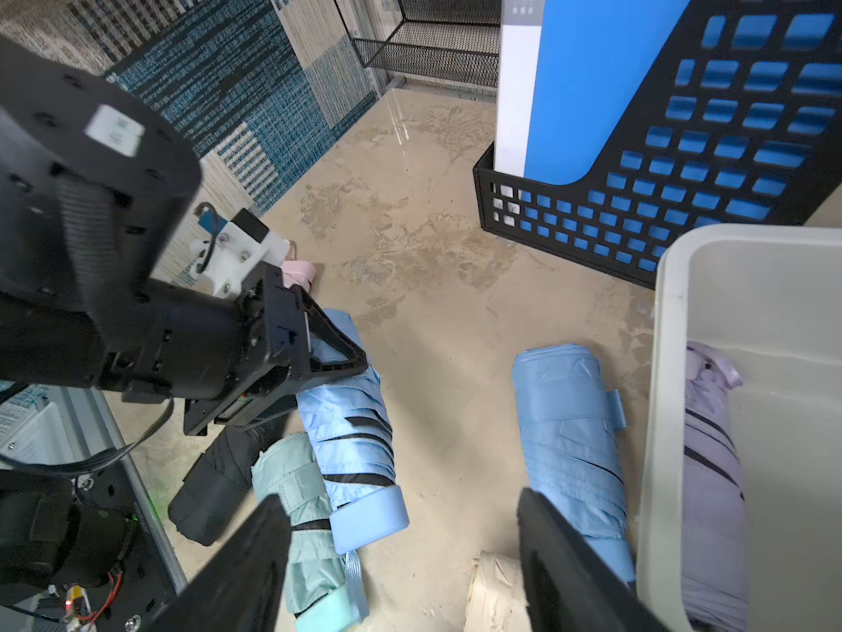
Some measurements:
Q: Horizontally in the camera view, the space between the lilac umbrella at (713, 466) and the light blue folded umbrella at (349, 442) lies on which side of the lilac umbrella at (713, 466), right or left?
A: Left.
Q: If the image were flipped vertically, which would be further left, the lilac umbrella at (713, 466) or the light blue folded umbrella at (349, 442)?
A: The light blue folded umbrella.
